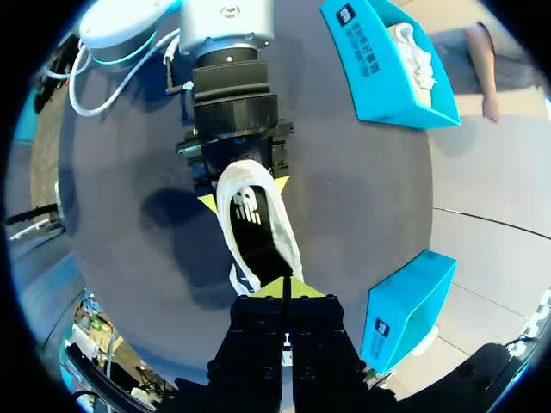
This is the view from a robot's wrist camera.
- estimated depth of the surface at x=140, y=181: 8.1 inches
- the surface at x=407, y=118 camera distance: 10.9 inches
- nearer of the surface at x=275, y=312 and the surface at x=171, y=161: the surface at x=275, y=312
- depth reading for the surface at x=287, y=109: 10.5 inches
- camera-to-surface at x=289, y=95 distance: 10.4 inches
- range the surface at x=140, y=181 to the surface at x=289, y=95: 10.9 inches
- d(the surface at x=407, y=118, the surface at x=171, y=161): 17.2 inches
